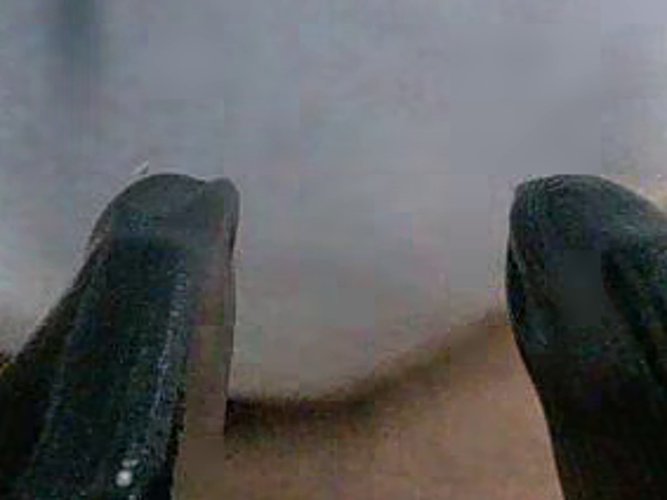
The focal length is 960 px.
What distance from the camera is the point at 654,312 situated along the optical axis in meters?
0.071

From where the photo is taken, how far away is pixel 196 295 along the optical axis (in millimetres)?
73

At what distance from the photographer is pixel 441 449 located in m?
0.505

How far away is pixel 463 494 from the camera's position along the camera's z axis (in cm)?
50.0

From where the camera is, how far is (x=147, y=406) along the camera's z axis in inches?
2.56

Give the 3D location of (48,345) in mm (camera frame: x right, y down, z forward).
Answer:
(-20, 6, 67)

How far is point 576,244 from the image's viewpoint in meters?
0.083

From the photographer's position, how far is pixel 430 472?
0.500 meters

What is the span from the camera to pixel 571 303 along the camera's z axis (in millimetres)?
83

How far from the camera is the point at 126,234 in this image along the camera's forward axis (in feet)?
0.253
